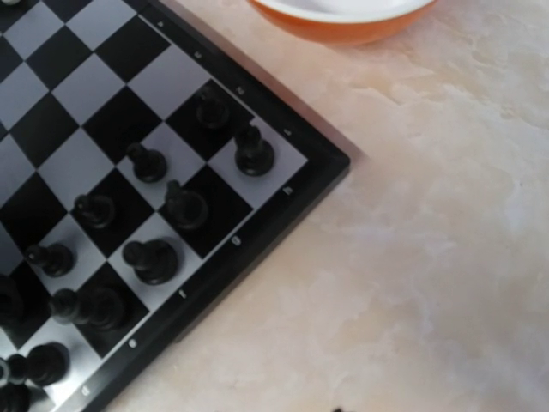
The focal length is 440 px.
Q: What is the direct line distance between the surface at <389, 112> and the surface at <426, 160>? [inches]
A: About 1.2 in.
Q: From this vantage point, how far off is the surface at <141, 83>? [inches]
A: About 8.4 in.
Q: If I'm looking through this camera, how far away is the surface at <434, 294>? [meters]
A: About 0.190 m.
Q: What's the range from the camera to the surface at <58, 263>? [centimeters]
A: About 18.4 cm.
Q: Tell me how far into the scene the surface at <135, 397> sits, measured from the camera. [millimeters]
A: About 190 mm.
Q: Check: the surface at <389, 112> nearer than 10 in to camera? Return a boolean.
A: True
